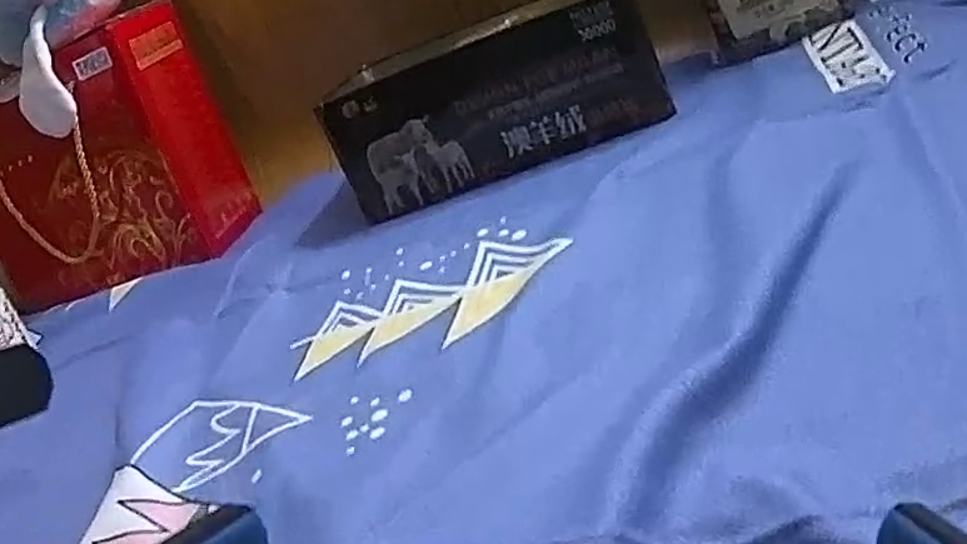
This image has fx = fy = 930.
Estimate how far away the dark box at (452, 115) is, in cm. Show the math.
Real size ≈ 19.8 cm
Opposite edges: (337, 158), (649, 42)
Size in the image = sqrt((649 - 337)^2 + (158 - 42)^2) = 333 px
Depth = focal length * real size / size in the image = 930 * 19.8 / 333 = 55.3 cm
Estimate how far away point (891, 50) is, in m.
0.46
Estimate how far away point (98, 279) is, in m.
0.66
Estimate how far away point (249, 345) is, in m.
0.45
